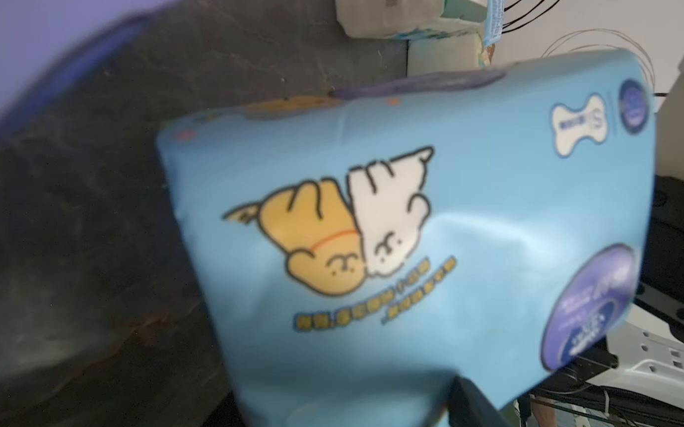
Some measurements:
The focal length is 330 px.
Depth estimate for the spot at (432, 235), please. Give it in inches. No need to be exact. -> 3 inches.
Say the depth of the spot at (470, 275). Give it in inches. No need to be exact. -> The camera is 3 inches from the spot at (470, 275).
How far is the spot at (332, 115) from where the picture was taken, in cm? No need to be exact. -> About 6 centimeters.
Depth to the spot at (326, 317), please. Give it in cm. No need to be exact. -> 6 centimeters or so.
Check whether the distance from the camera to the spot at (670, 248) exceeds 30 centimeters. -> No
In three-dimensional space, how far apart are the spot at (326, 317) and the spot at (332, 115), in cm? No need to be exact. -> The distance is about 4 centimeters.
